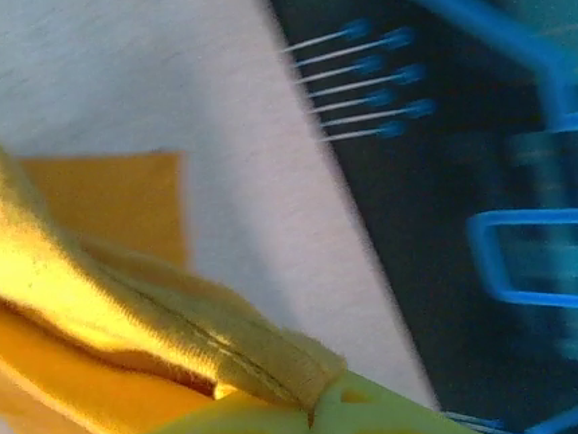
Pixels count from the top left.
How much farther pixel (437,140) is than pixel (63,100) from the camera: 15.5 cm.
The estimated depth of pixel (546,180) from the camera is 49.2 cm.
Between pixel (192,168) and pixel (289,171), the one more in the foreground is pixel (192,168).
Pixel (394,165) appears at a camera distance of 57.6 cm.
By my estimate, pixel (239,66) is 50.1 cm from the camera.
Measured in 3D, the distance from pixel (239,66) to pixel (437,140) is 21.1 cm.
